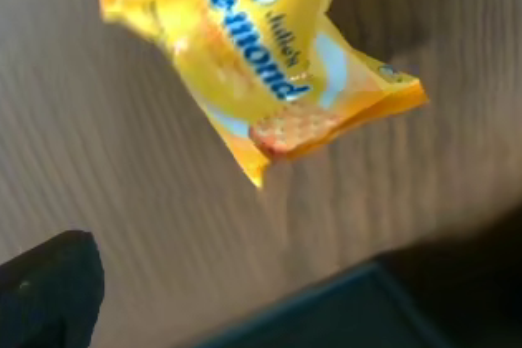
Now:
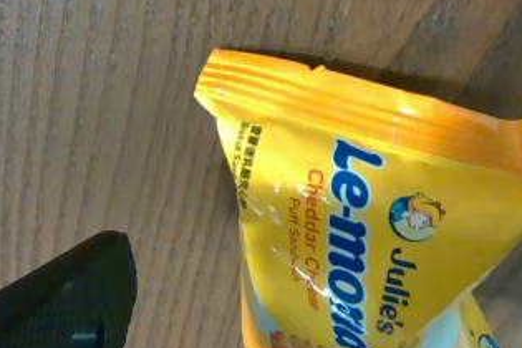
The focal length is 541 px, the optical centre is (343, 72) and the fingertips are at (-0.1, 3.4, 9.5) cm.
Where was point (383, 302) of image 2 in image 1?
[281, 47]
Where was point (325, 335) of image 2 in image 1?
[271, 101]
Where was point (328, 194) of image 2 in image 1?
[214, 9]
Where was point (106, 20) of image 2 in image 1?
[21, 8]
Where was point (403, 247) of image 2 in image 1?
[271, 9]
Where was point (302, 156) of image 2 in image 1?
[187, 0]
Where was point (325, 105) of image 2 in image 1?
out of view
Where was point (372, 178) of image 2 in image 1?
out of view
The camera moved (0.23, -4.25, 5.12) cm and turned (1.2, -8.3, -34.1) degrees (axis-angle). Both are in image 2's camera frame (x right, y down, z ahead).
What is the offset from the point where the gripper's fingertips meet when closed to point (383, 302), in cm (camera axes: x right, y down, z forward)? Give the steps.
In image 1: (281, 47)
Lens distortion: small
Corrected for the turn = (281, 47) rotated by (-1.2, 8.3, 34.1) degrees = (376, 50)
Shift in y = 50 - 302 = -252 px
Pixels from centre = 50 - 72 = -22 px
Depth = (focal length · move down - pixels from centre · move ahead) / shift = (541 · (-4.25) - (-22) · 5.12) / (-252) = (-2299.25 - (-112.64)) / (-252) = -2186.61 / (-252) = 8.7 cm
Right of the camera = (x - centre x) · depth / focal length = (383 - 343) · 8.7 / 541 = 0.6 cm
Down from the camera = (y - centre y) · depth / focal length = (302 - 72) · 8.7 / 541 = 3.7 cm
Offset = (right, down, depth) - fingertips = (0.6, 3.7, 8.7) - (-0.1, 3.4, 9.5) = (0.7, 0.3, -0.8) cm
Between the fingers? yes
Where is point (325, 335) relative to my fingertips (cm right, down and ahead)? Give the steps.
In image 1: (271, 101)
Lens distortion: small
Corrected for the turn = (271, 101) rotated by (-1.2, 8.3, 34.1) degrees = (338, 89)
Shift in y = 89 - 335 = -246 px
Pixels from centre = 89 - 72 = 17 px
Depth = (focal length · move down - pixels from centre · move ahead) / shift = (541 · (-4.25) - 17 · 5.12) / (-246) = (-2299.25 - 87.04) / (-246) = -2386.29 / (-246) = 9.7 cm
Right of the camera = (x - centre x) · depth / focal length = (325 - 343) · 9.7 / 541 = -0.3 cm
Down from the camera = (y - centre y) · depth / focal length = (335 - 72) · 9.7 / 541 = 4.7 cm
Offset = (right, down, depth) - fingertips = (-0.3, 4.7, 9.7) - (-0.1, 3.4, 9.5) = (-0.2, 1.3, 0.2) cm
Between the fingers? maybe
